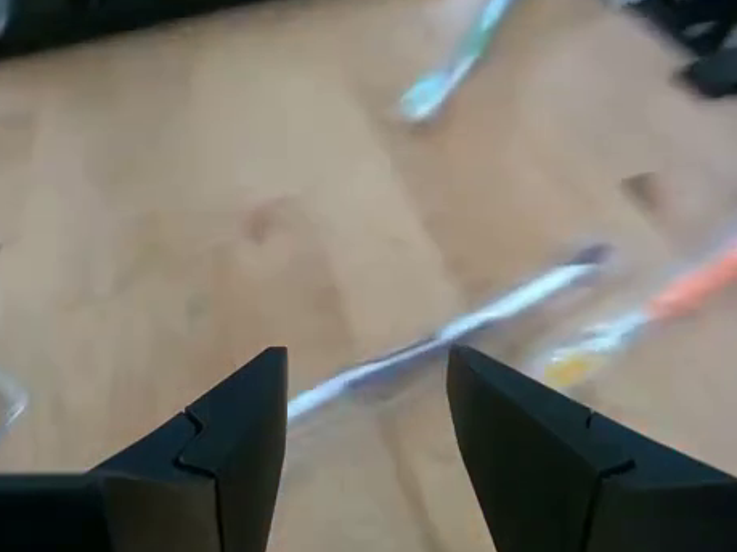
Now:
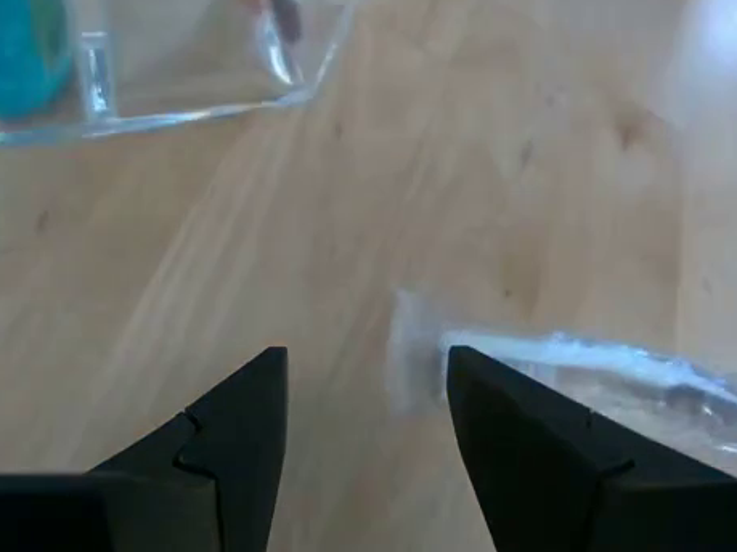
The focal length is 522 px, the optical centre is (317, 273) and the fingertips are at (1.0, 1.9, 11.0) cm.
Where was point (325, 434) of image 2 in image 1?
out of view
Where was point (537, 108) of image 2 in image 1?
[188, 269]
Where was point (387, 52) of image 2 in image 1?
[67, 324]
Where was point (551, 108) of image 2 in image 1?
[198, 260]
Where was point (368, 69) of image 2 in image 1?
[60, 348]
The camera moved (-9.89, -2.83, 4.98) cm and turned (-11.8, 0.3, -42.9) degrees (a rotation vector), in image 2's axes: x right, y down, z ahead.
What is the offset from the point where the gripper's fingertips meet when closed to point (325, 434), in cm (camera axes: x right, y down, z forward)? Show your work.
In image 1: out of view, so can't triangulate
Estimated depth: about 11.4 cm
Right of the camera = (x - centre x) * depth / focal length = (325 - 317) * 11.4 / 522 = 0.2 cm
Down from the camera = (y - centre y) * depth / focal length = (434 - 273) * 11.4 / 522 = 3.5 cm
Offset = (right, down, depth) - fingertips = (0.2, 3.5, 11.4) - (1.0, 1.9, 11.0) = (-0.8, 1.6, 0.4) cm
If I closed now, would that point be between the fingertips? maybe
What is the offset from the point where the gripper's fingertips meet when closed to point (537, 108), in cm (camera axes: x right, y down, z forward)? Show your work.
In image 1: (188, 269)
Lens distortion: small
Corrected for the turn = (188, 269) rotated by (11.8, -0.3, 42.9) degrees = (258, 77)
Shift in x = 258 - 537 = -279 px
Pixels from centre = 258 - 317 = -59 px
Depth = (focal length * move right - pixels from centre * move ahead) / shift = (522 * (-9.89) - (-59) * 4.98) / (-279) = (-5162.58 - (-293.82)) / (-279) = -4868.76 / (-279) = 17.5 cm
Right of the camera = (x - centre x) * depth / focal length = (537 - 317) * 17.5 / 522 = 7.4 cm
Down from the camera = (y - centre y) * depth / focal length = (108 - 273) * 17.5 / 522 = -5.5 cm
Offset = (right, down, depth) - fingertips = (7.4, -5.5, 17.5) - (1.0, 1.9, 11.0) = (6.4, -7.4, 6.5) cm
If I closed now, would that point be between the fingertips? no
